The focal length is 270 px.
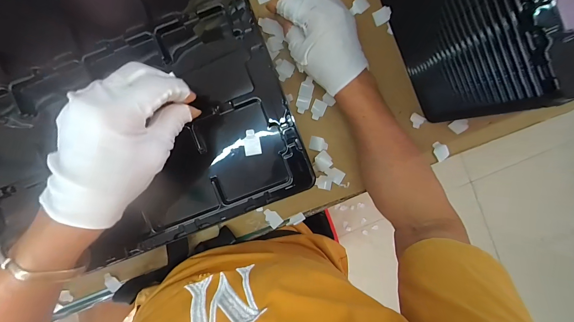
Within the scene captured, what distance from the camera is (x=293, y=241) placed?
38.5cm

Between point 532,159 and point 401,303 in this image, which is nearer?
point 401,303

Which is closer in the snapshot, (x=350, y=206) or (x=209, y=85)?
(x=209, y=85)

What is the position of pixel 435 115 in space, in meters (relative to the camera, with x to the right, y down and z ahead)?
(0.179, -0.055, 0.329)

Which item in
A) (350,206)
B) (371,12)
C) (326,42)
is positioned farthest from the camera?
(350,206)

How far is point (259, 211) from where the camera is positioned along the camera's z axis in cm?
36.7

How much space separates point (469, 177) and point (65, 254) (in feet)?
3.033

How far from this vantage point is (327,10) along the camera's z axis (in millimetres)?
275

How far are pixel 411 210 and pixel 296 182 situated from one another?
0.142m

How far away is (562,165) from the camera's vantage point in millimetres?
526

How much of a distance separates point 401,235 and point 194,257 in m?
0.249

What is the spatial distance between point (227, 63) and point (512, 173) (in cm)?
73.8

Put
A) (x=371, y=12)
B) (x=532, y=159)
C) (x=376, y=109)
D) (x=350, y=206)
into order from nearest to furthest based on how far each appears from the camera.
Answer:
(x=376, y=109), (x=371, y=12), (x=532, y=159), (x=350, y=206)

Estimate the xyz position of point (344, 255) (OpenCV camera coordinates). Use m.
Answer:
(0.090, 0.148, 0.426)

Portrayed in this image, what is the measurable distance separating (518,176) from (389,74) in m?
0.521

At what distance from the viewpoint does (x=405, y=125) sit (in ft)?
1.138

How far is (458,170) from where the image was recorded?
0.865m

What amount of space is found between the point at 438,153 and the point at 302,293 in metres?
0.245

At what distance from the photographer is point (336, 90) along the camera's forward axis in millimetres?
301

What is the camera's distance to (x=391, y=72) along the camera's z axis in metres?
0.346

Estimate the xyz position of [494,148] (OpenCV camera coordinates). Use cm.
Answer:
(53.3, -3.1, 70.1)

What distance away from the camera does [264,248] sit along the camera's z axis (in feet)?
1.092
